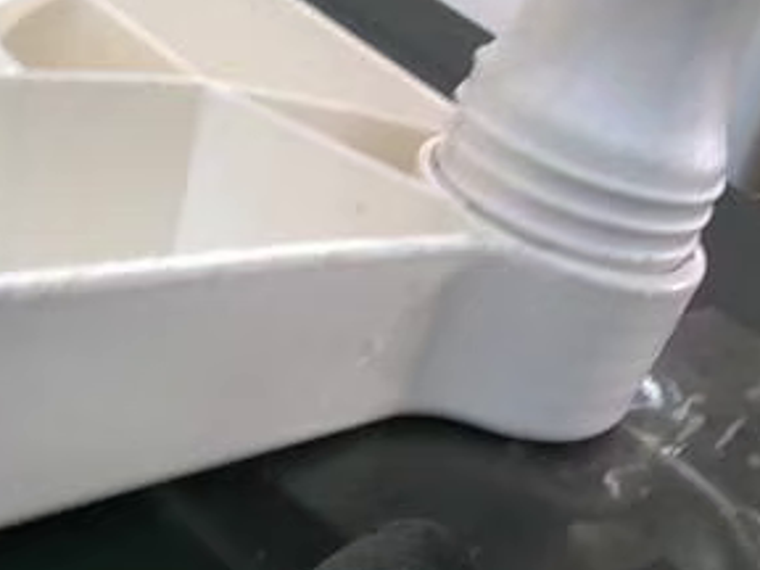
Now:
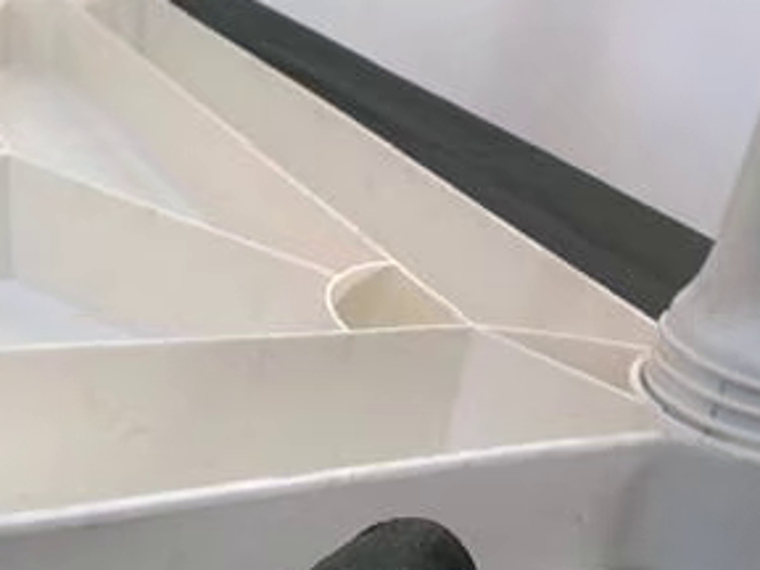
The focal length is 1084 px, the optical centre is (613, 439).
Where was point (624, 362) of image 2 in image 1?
[410, 145]
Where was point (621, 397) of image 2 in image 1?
[413, 188]
